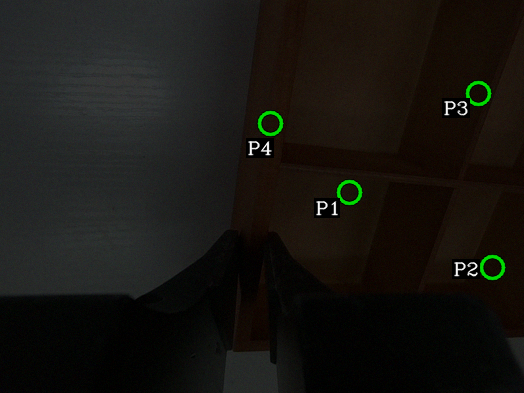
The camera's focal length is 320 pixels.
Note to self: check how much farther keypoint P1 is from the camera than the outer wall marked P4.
Around 6.8 centimeters, I think.

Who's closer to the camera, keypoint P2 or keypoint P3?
Closer: keypoint P3

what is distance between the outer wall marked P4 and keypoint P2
They're about 18.6 centimeters apart.

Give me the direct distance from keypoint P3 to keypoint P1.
About 7.3 centimeters apart.

